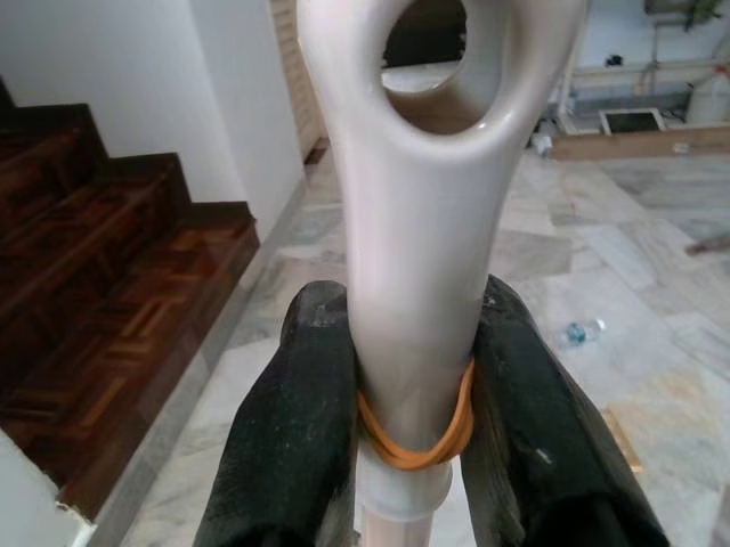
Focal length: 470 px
What distance is there between the spot at column 667, row 465 and the spot at column 34, row 446? I need it in cm. Round it.
115
Which is nearer to the camera, would you say: the spot at column 69, row 520 or the spot at column 687, row 376?
spot at column 69, row 520
The spot at column 667, row 465 — depth? I need it in cm. Round it.
87
